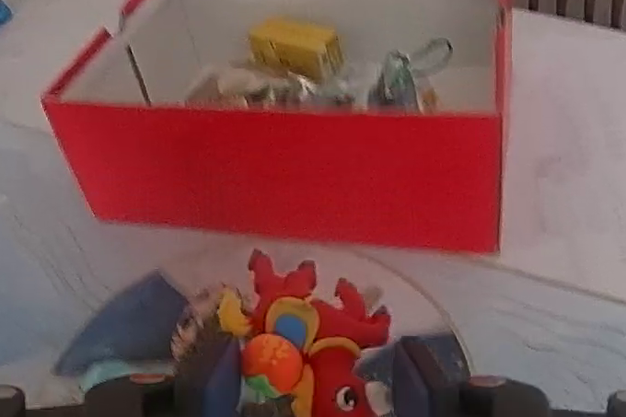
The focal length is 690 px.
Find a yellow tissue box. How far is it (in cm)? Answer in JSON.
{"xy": [291, 46], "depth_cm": 52.2}
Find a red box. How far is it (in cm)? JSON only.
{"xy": [399, 179], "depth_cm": 37.1}
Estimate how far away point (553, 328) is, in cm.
35.6
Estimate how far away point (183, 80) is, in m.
0.584
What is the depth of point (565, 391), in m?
0.327
